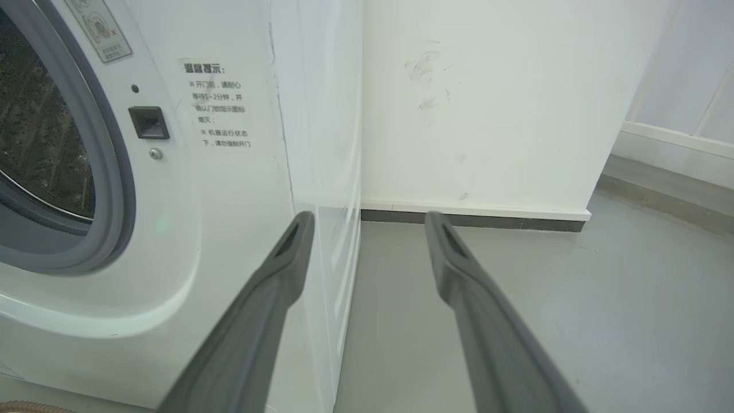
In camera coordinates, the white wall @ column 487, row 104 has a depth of seven hundred twenty millimetres.
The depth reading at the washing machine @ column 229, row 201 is one hundred ninety-three millimetres.
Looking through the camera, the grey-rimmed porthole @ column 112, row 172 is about two hundred twelve millimetres away.
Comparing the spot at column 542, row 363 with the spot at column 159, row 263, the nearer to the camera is the spot at column 542, row 363.
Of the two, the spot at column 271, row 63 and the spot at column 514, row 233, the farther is the spot at column 514, row 233.
